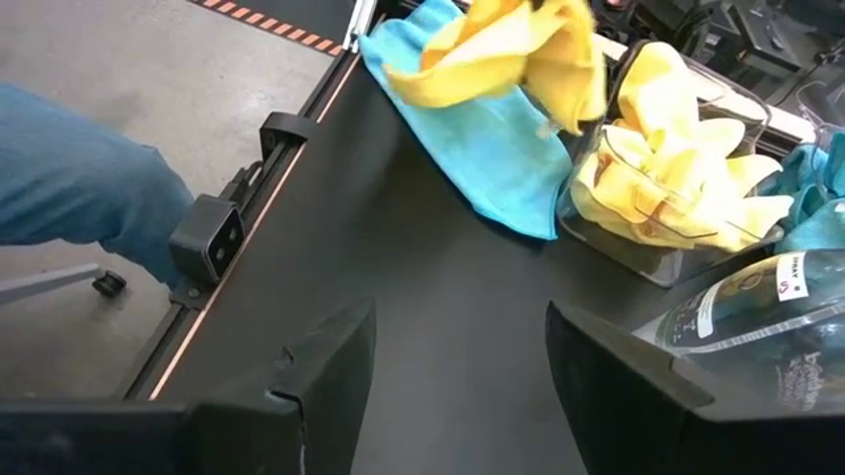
Which way, left or right, would I slide the gripper in a photo edit to move it away from the bottle near (758, 329)?
a. right
b. left
b

If you faced the camera, which of your ears, left or right, would be farther from the bottle near (758, 329)?
a. left
b. right
b

